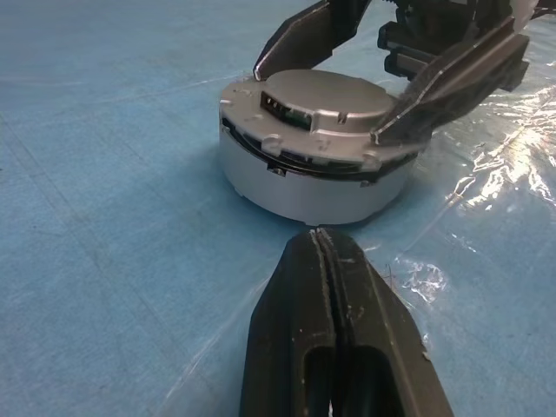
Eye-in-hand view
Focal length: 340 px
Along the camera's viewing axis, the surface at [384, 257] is 15 cm out.
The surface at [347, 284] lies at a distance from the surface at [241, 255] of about 8 cm.
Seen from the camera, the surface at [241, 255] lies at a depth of 14 cm.
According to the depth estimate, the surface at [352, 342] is 6 cm from the camera.
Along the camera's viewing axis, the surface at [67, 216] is 15 cm out.
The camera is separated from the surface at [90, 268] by 13 cm.
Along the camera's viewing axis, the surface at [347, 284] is 7 cm out.
